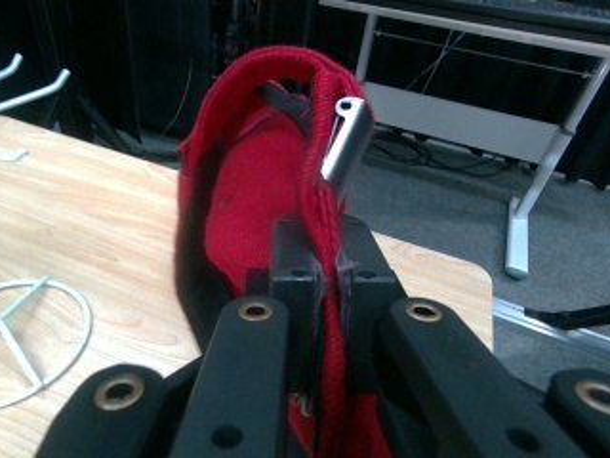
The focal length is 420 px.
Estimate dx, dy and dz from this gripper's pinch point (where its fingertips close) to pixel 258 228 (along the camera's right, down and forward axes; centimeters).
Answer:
(-1.7, -0.7, 3.1)

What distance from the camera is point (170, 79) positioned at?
163.7 centimetres

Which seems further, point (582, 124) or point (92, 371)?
point (582, 124)

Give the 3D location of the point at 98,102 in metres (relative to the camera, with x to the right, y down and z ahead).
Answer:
(-0.881, -0.540, 1.696)

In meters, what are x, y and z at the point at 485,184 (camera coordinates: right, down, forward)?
(0.809, -0.203, 1.933)

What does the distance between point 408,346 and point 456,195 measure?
73.81 inches

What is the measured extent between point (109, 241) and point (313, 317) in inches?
17.32

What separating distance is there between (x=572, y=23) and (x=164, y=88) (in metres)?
1.376

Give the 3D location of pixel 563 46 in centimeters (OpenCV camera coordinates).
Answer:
(56.5, -40.1, 95.0)

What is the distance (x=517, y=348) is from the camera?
1.190 metres

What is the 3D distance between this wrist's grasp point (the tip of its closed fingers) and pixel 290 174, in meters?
0.044

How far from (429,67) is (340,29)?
0.475 m

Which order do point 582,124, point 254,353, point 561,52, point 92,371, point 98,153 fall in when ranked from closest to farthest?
point 254,353, point 92,371, point 98,153, point 561,52, point 582,124

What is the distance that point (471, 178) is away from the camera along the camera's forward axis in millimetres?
1961

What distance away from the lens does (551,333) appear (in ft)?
4.081

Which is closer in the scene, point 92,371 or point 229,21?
point 92,371

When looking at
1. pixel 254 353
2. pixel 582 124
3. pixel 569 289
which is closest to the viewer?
pixel 254 353

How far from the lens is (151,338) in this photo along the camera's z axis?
0.367 meters

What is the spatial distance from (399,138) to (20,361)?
2.032 m

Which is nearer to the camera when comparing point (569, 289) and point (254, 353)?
point (254, 353)

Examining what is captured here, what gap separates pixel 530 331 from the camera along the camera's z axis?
1.246m

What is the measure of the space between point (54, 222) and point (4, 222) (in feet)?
0.182

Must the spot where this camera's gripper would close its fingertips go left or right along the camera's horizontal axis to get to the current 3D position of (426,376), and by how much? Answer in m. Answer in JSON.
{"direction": "right", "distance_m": 0.017}

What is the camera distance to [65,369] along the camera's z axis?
33.0 centimetres

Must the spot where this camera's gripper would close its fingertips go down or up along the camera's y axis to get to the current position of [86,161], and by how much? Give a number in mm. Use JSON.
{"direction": "up", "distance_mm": 106}

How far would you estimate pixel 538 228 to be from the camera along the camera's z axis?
1.698 metres

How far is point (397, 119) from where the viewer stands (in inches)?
67.05
